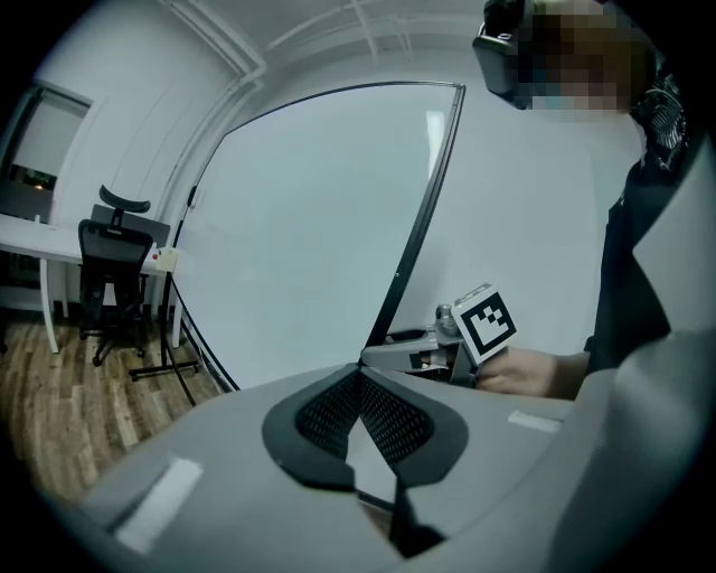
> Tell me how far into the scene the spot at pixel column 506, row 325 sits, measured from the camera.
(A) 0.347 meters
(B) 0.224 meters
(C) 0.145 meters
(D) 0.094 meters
C
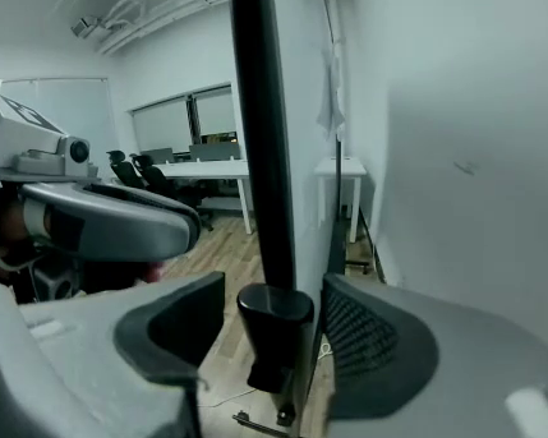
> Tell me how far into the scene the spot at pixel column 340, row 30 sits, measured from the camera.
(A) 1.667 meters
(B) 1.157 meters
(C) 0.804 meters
A
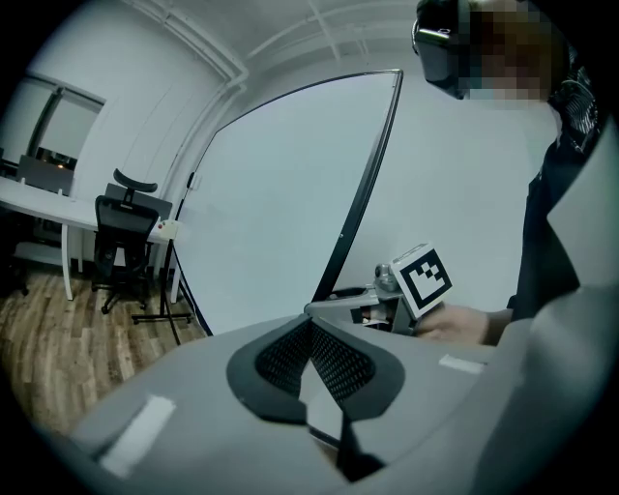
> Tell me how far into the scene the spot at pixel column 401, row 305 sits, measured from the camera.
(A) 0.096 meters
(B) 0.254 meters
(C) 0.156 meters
C
